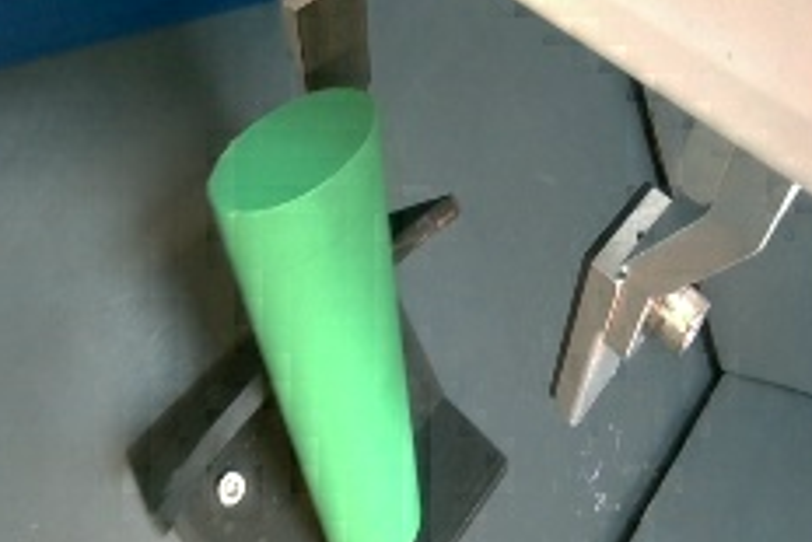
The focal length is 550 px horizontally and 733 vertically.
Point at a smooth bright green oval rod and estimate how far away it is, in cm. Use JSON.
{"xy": [299, 201], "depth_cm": 11.7}
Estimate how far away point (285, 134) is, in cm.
12.8
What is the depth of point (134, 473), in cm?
17.6
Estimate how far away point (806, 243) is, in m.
0.36
